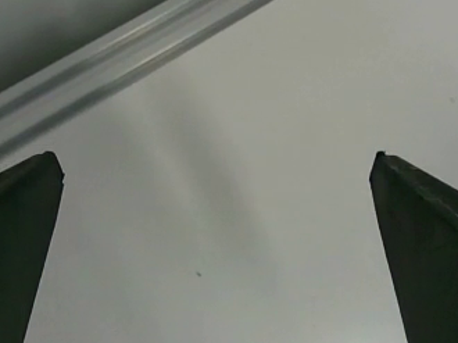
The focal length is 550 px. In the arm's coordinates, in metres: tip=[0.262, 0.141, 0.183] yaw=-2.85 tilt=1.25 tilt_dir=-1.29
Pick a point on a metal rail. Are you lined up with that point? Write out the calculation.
Metal rail: pixel (206, 3)
Going straight down, the gripper lands at: (212, 246)
Error right in the picture ~ -0.007 m
Error up in the picture ~ 0.184 m
Picture right, in the arm's axes = (cos(yaw), sin(yaw)) = (cos(-2.85), sin(-2.85)) = (-0.958, -0.287)
Picture up, in the arm's axes = (-sin(yaw), cos(yaw)) = (0.287, -0.958)
Move = error right * picture right + error up * picture up = -0.007 * (-0.958, -0.287) + 0.184 * (0.287, -0.958) = (0.060, -0.174) m
New position = tip + move = (0.262, 0.141) + (0.060, -0.174) = (0.322, -0.033) m
Distance to move = sqrt(0.060**2 + (-0.174)**2) = 0.184 m
Lined up (within 0.02 m)? 0.184 >= 0.02, so no
